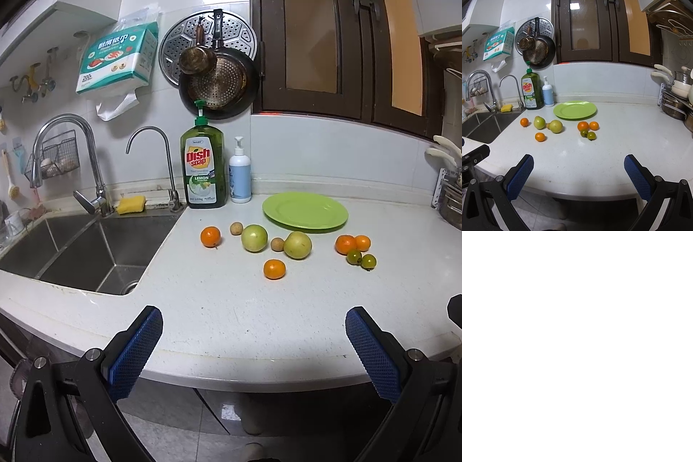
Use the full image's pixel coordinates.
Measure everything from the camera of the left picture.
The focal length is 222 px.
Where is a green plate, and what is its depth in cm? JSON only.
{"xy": [305, 210], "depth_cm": 57.4}
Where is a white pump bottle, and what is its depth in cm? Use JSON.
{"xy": [239, 172], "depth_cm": 57.4}
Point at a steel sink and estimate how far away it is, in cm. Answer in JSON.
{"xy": [84, 249], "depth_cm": 54.8}
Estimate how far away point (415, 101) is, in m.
0.538
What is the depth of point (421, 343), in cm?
22.8
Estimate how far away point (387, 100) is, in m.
0.551
